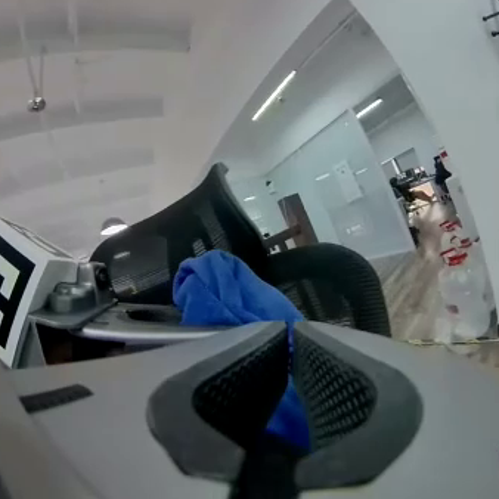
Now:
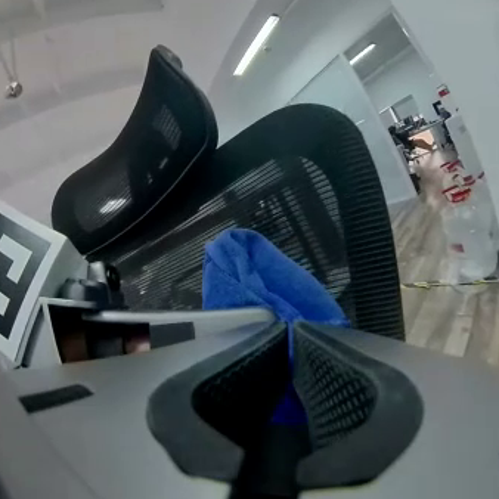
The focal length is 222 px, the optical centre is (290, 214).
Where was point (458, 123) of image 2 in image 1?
[457, 184]
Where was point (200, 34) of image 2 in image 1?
[221, 81]
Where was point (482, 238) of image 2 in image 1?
[476, 300]
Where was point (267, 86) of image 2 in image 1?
[279, 133]
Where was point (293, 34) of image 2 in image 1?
[306, 87]
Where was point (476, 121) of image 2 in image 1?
[474, 192]
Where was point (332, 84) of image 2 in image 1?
[339, 135]
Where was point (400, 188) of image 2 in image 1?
[399, 240]
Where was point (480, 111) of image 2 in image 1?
[479, 183]
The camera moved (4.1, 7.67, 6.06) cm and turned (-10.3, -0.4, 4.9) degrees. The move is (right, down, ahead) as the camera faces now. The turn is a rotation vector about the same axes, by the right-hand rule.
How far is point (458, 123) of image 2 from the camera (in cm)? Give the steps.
Match in image 1: (457, 184)
Lens distortion: too large to triangulate
Depth by eye ≈ 168.8 cm
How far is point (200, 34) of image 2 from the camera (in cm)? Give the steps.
Match in image 1: (221, 81)
Lens distortion: too large to triangulate
Depth by eye ≈ 163.0 cm
